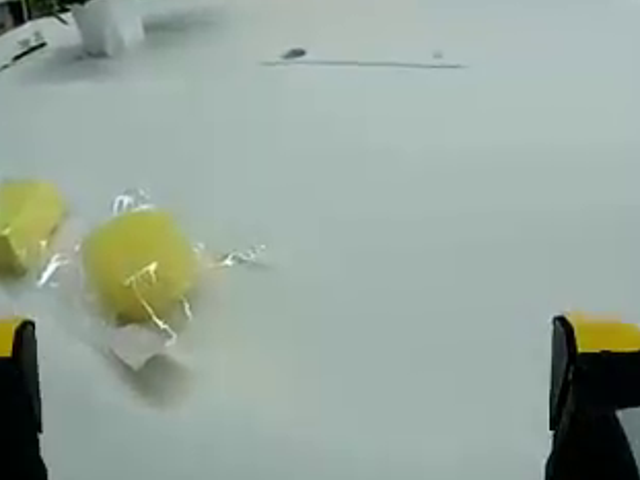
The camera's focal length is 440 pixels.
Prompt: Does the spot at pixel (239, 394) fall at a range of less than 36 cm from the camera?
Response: yep

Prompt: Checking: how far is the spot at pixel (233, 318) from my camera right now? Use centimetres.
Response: ~27.0 cm

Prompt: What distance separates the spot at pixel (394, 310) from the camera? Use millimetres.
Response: ~260 mm

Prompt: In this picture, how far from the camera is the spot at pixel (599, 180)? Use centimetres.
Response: ~30.4 cm

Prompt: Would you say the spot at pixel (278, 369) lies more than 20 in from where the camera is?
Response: nope

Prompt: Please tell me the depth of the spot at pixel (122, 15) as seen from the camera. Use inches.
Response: ~27.9 in

